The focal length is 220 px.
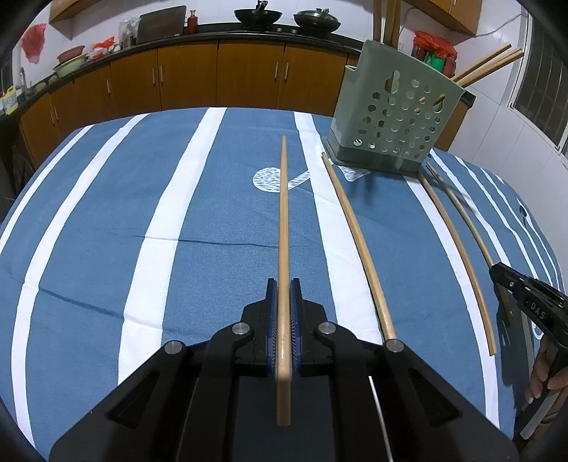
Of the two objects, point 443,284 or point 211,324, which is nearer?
point 211,324

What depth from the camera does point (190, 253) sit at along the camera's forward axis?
0.138 metres

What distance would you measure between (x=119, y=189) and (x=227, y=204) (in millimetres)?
114

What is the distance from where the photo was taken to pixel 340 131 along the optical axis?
0.708ft

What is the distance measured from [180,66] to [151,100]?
303 mm

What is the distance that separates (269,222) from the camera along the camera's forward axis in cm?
16.5

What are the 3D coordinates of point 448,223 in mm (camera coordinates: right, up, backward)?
(188, 9, -198)

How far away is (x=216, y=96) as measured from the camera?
3.709 feet

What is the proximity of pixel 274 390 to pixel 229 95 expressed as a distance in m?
1.428

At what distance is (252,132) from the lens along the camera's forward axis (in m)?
0.254

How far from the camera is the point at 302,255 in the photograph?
0.495ft

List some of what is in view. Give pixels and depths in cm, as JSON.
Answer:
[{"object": "long wooden chopstick", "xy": [283, 220], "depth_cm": 16.1}, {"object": "green perforated utensil holder", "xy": [394, 117], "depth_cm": 18.5}]

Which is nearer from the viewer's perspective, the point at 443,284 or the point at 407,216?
the point at 443,284

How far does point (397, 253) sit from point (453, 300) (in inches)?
2.78

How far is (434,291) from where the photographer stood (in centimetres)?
14.4

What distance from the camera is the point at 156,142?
0.716ft

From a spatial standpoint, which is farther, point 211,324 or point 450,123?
point 450,123

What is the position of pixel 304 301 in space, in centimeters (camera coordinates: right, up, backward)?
(1.0, -3.4, -10.0)
